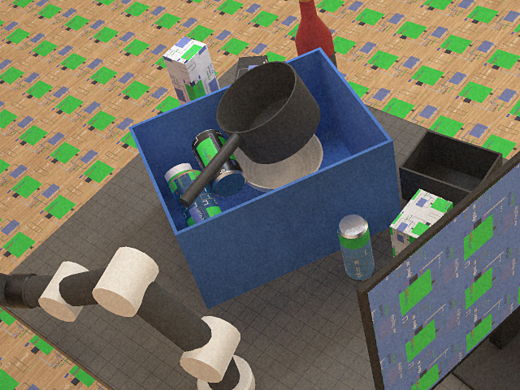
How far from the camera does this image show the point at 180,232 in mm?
1374

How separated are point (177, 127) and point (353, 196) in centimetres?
37.5

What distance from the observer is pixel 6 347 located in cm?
260.3

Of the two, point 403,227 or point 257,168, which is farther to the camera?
point 257,168

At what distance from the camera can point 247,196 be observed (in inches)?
66.72

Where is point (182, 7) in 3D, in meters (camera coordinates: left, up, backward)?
(0.337, 0.812, -3.624)

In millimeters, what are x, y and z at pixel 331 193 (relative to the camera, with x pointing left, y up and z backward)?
(-123, 2, -1448)

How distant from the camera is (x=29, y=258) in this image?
170.4 centimetres

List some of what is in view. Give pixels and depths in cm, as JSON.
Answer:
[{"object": "bin", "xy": [446, 167], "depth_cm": 164.0}, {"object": "can", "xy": [227, 172], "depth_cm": 148.8}]

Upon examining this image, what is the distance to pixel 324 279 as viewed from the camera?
1.53 metres

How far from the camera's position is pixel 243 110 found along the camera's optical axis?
160.4 cm

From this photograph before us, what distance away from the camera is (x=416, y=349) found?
3.641 feet

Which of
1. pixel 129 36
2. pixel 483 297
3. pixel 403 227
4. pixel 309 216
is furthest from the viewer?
pixel 129 36

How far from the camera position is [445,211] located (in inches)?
53.85

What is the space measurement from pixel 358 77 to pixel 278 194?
1.79 meters

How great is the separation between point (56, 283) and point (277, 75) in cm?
55.4

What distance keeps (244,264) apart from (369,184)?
263mm

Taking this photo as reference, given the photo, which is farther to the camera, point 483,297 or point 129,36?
point 129,36
